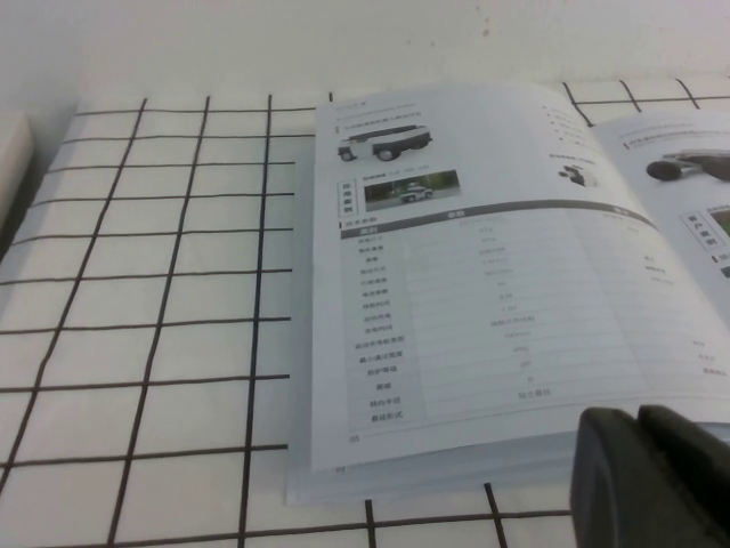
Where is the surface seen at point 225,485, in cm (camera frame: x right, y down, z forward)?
(-5.5, 8.3, 28.4)

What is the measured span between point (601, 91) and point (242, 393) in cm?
41.2

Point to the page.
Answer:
[456,341]

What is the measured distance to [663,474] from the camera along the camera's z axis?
87 millimetres

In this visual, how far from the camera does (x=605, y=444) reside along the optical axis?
0.318 ft

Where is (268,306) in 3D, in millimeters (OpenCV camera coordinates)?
(-49, 12, 365)

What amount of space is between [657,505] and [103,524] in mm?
242

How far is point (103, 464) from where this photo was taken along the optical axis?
0.291m

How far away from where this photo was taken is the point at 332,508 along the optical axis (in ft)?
0.900

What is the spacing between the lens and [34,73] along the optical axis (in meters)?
0.541

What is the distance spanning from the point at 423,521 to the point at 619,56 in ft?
1.511

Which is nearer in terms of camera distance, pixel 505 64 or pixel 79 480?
pixel 79 480

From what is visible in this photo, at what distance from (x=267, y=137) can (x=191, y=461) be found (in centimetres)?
29.0

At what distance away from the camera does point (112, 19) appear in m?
0.520

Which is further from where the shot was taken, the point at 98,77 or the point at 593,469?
the point at 98,77

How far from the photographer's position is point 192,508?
0.275m

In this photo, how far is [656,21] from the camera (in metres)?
0.563

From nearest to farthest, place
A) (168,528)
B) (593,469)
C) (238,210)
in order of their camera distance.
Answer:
(593,469), (168,528), (238,210)
